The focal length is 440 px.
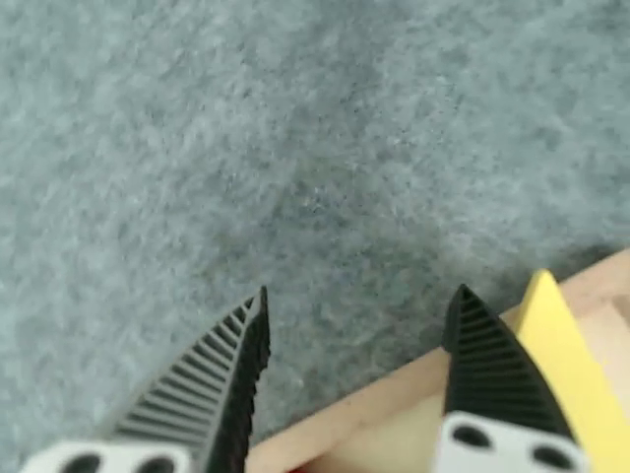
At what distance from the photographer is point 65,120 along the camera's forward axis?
0.152 meters

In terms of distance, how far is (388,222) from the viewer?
13.0 centimetres

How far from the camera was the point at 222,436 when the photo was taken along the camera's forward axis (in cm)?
8.0

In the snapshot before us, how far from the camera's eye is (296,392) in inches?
5.10

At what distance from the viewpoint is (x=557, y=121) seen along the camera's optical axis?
0.413ft

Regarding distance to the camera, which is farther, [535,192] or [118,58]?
[118,58]

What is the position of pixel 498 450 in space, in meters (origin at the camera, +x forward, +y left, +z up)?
(0.069, -0.029, -0.033)

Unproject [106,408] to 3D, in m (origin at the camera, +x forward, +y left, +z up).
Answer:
(0.138, 0.064, -0.053)

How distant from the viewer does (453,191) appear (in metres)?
0.129

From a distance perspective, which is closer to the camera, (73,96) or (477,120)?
(477,120)

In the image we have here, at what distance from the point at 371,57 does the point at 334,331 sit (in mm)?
84

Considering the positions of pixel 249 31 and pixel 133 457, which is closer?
pixel 133 457

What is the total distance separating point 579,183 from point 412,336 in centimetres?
6.2

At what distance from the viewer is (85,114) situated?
15.1cm

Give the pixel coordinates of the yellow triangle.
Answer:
(572, 364)

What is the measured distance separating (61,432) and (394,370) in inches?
4.16

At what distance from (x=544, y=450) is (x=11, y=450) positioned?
156 millimetres

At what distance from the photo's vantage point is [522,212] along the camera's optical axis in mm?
125
